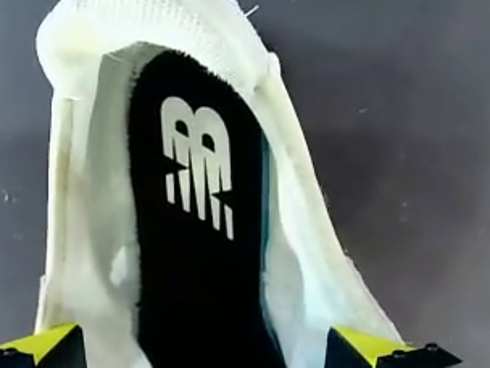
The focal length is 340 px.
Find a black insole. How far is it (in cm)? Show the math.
Position in the image: (203, 246)
Edges: (139, 243), (262, 232)
Size in the image = sqrt((262 - 139)^2 + (243 - 232)^2) = 123 px
Physical size: about 5.6 cm
Distance = focal length * physical size / size in the image = 340 * 5.6 / 123 = 15.5 cm
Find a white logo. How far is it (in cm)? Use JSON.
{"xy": [197, 144], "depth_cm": 13.7}
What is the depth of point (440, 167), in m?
0.172
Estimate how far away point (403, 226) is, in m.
0.181
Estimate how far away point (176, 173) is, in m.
0.143
